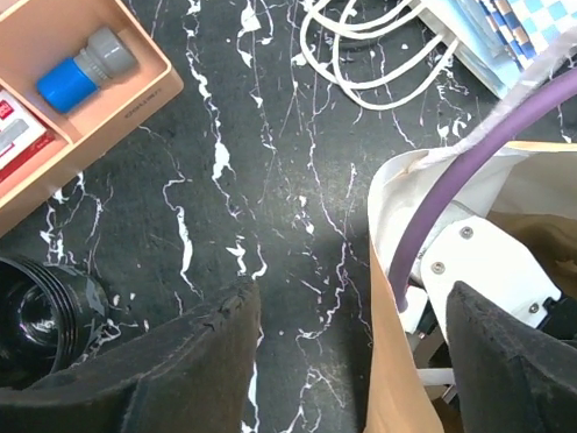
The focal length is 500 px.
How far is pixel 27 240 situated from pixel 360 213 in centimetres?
24.3

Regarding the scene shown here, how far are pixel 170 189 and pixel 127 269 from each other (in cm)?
6.7

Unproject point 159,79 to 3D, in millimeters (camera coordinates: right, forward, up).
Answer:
(-85, 355, 92)

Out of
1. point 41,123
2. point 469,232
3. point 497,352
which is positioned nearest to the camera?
point 497,352

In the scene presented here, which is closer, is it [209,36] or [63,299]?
[63,299]

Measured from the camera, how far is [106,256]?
38.8 cm

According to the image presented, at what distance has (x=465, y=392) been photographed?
0.400 feet

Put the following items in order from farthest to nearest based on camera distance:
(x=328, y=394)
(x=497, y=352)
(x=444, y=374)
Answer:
(x=328, y=394) > (x=444, y=374) > (x=497, y=352)

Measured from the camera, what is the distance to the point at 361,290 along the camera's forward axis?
384 millimetres

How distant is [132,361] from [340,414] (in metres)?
0.324

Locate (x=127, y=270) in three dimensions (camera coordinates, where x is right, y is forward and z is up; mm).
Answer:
(-116, 388, -40)

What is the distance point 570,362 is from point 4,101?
369mm

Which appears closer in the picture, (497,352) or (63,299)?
(497,352)

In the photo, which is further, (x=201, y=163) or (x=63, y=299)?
(x=201, y=163)

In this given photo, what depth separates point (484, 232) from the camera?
209 mm

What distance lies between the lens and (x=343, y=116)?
0.391m

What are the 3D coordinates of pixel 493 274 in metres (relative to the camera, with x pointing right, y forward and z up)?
(0.088, 0.205, -0.025)

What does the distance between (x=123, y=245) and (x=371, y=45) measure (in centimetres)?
24.2

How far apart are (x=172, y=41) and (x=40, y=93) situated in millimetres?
99

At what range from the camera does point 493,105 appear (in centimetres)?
39.0

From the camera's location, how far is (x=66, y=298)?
29.4 cm

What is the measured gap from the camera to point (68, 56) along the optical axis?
14.59 inches

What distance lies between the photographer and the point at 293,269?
0.386 m
